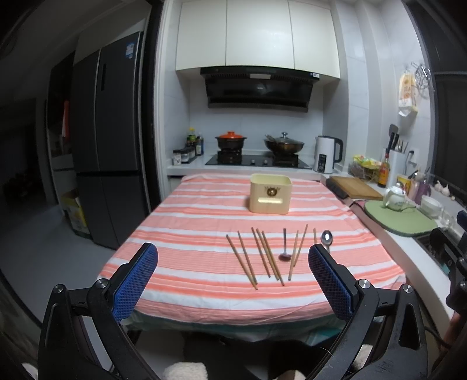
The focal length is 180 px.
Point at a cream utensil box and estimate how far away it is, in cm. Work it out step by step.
Position in the image: (270, 190)
Edge pixels: (250, 192), (290, 195)
Apparent size = √((290 − 250)² + (195 − 192)²) = 40 px
Real size ≈ 15.9 cm
Distance = focal length × real size ÷ apparent size = 180 × 15.9 ÷ 40 = 71.5 cm
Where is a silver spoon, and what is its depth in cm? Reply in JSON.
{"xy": [326, 236], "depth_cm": 51.7}
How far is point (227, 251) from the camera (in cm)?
49.4
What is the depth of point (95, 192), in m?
1.241
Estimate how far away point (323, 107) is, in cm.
142.5
